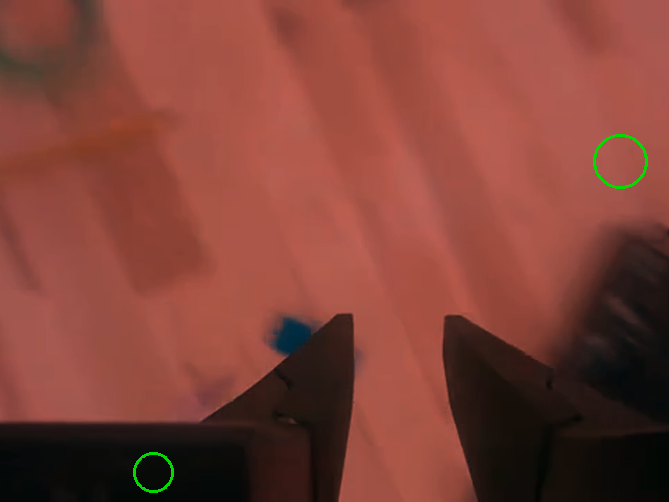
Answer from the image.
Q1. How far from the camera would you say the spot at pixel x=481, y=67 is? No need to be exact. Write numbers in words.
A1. two hundred eighty-five millimetres

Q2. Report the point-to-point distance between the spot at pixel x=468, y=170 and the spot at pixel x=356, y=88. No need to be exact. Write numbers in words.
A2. eighty-six millimetres

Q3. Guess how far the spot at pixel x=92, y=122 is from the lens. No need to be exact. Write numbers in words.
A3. two hundred sixty-seven millimetres

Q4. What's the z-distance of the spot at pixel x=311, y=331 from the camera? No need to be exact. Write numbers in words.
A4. two hundred sixty-two millimetres

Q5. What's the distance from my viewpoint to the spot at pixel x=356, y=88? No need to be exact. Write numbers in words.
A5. two hundred seventy-nine millimetres

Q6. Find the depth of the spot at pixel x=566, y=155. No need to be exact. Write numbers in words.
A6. two hundred eighty-four millimetres

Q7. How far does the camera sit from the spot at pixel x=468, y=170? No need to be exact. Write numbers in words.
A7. two hundred seventy-nine millimetres

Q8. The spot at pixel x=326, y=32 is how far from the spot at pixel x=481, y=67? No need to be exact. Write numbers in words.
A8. one hundred millimetres

